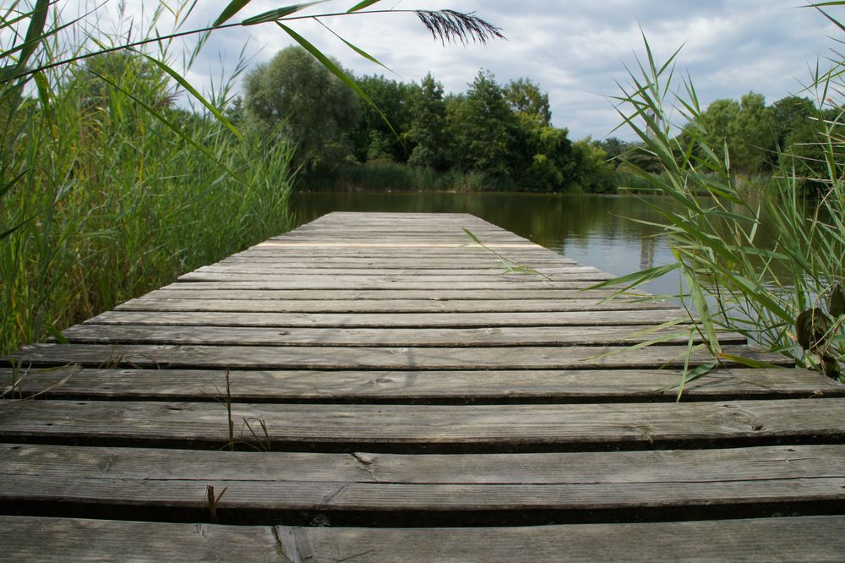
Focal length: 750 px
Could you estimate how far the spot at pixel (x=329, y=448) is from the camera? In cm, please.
195.4 centimeters.
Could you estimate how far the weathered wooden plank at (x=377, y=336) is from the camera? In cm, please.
225.3 centimeters.
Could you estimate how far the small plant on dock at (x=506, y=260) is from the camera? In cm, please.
264.5 centimeters.
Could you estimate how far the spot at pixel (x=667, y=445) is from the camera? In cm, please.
196.8 centimeters.
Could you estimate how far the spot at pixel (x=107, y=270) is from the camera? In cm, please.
261.3 centimeters.
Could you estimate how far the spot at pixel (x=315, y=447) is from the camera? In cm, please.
195.4 centimeters.
